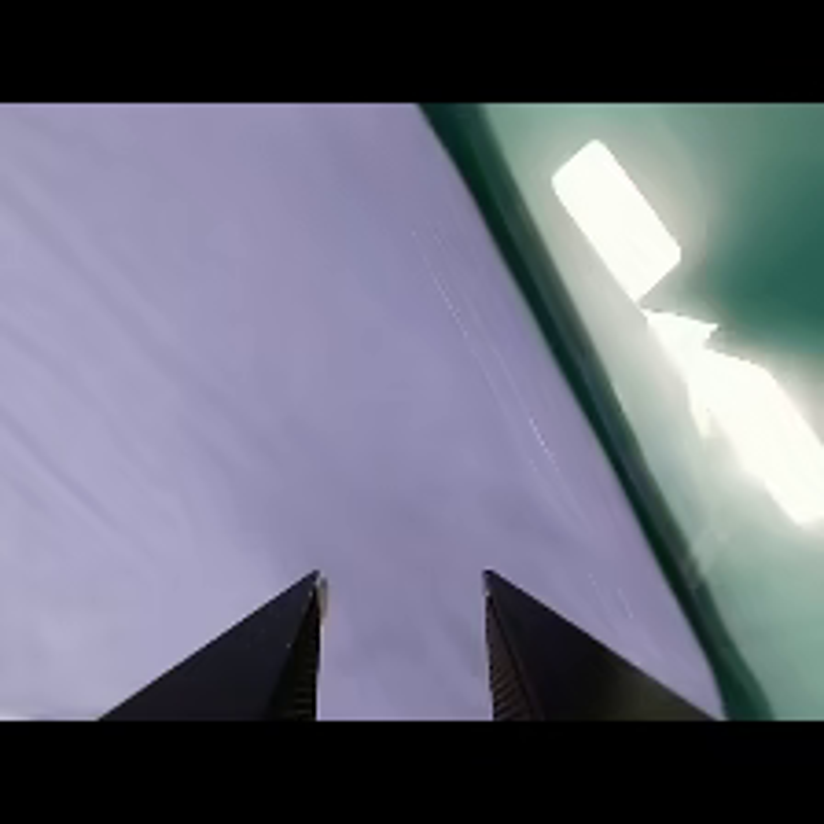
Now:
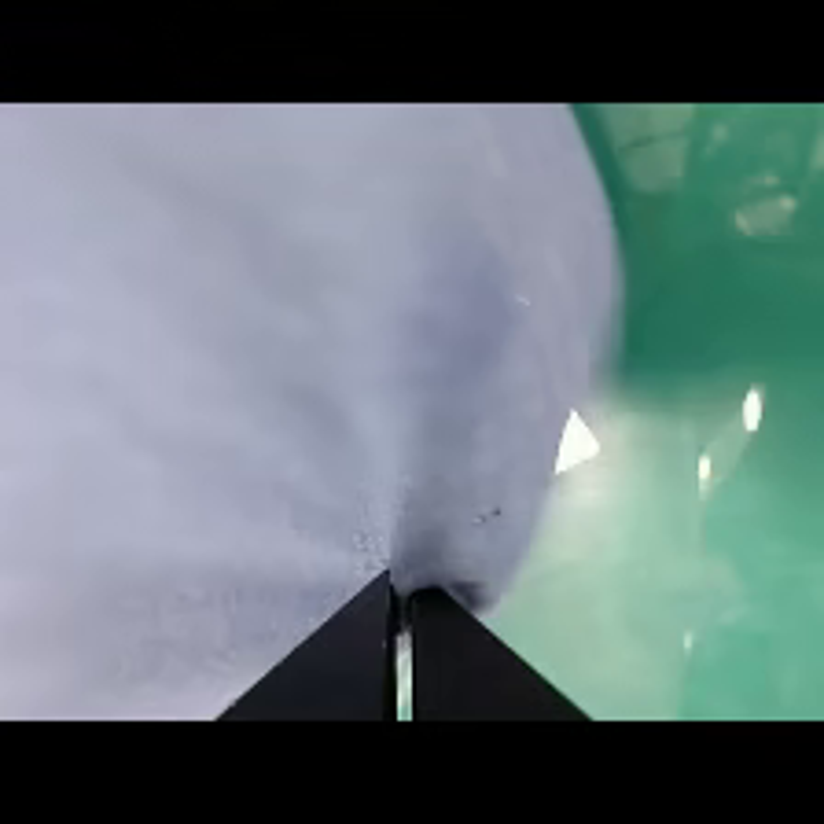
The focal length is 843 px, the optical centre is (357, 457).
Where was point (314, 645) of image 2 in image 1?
on the gripper
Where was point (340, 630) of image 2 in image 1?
on the gripper
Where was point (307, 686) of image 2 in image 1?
on the gripper
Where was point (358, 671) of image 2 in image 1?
on the gripper
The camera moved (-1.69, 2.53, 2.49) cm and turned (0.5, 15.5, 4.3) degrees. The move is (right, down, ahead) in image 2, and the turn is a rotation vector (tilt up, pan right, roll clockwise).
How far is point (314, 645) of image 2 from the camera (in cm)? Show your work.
Match in image 1: it moves with the camera, so can't triangulate
Depth ~ 15.2 cm
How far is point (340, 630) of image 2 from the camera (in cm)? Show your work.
Match in image 1: it moves with the camera, so can't triangulate
Depth ~ 16.3 cm
